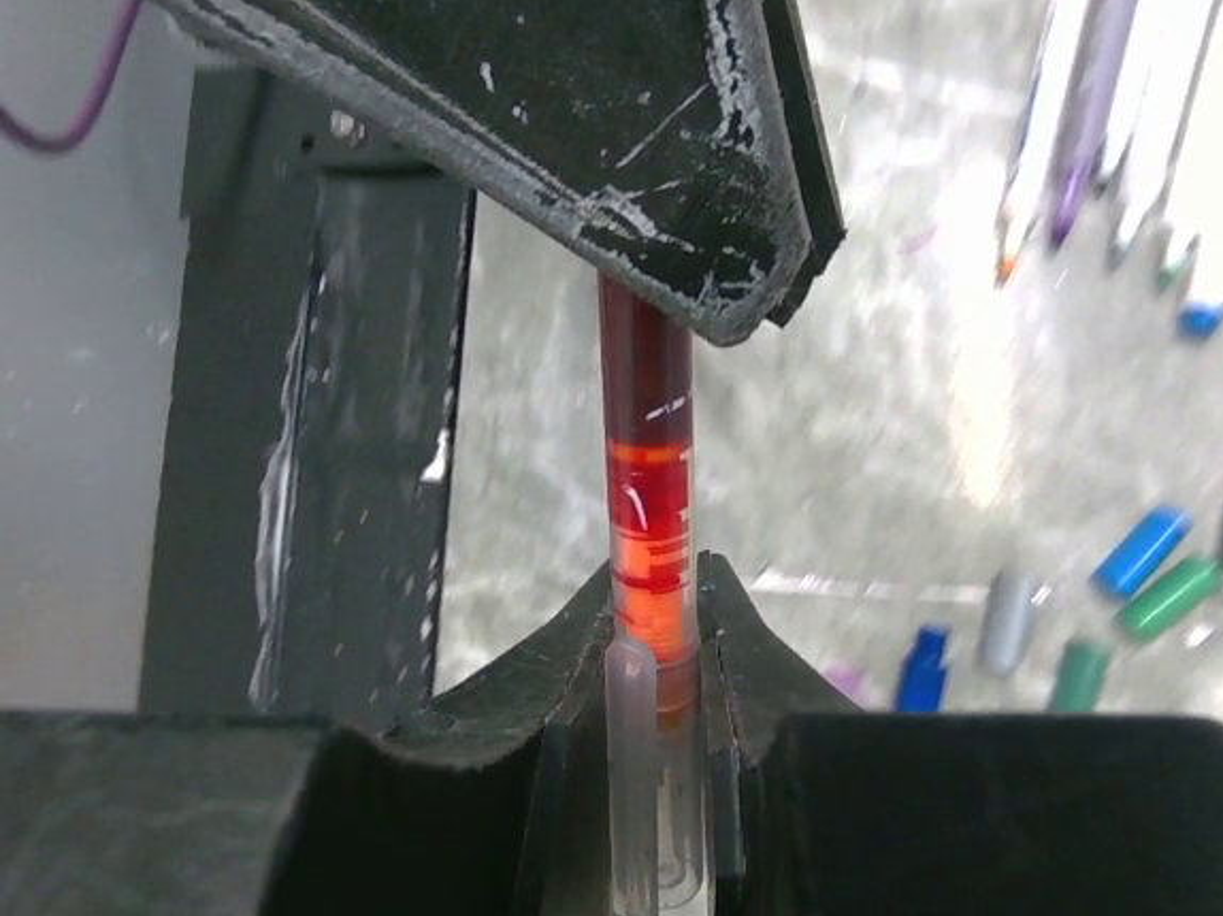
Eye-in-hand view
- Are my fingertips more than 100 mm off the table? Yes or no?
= Yes.
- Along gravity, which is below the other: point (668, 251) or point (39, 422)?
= point (39, 422)
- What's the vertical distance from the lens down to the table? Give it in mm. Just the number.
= 288
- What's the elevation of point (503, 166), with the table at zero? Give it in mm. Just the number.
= 222
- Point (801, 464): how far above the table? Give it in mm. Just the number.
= 0
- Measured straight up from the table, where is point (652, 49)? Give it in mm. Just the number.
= 225
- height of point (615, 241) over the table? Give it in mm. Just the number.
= 217
